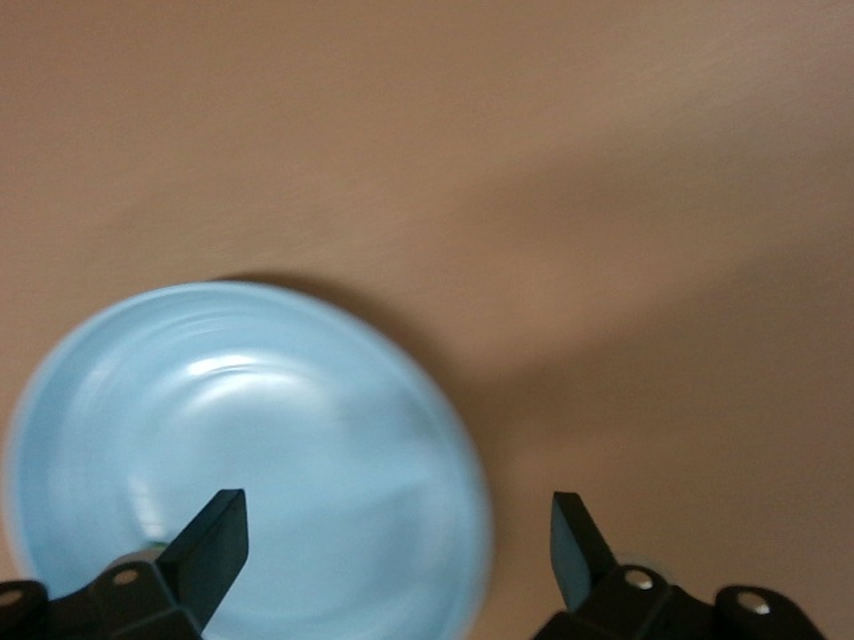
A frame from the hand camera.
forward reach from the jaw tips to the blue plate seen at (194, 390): 59 mm.
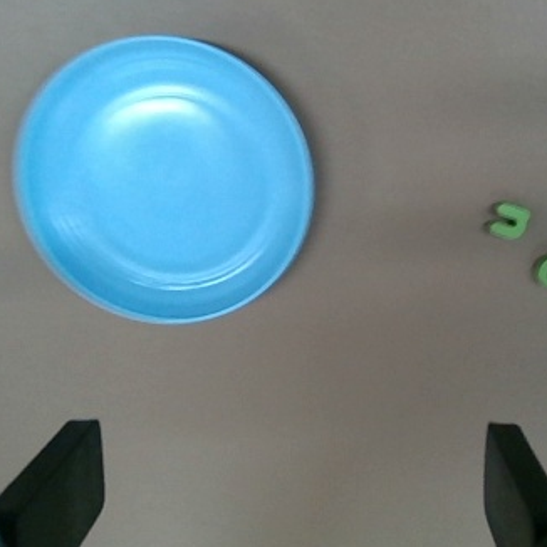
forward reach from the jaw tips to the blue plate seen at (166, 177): 301 mm.
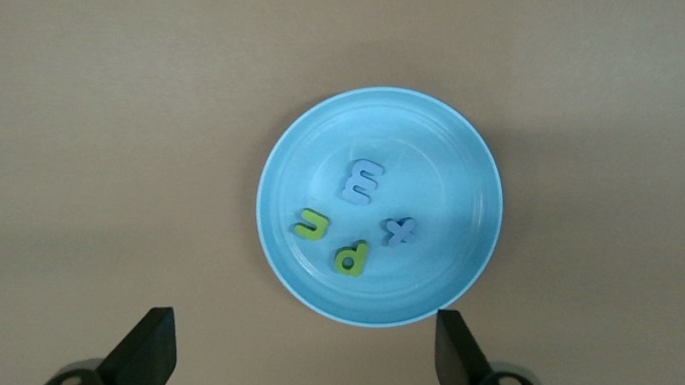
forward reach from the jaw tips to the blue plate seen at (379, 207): 218 mm.
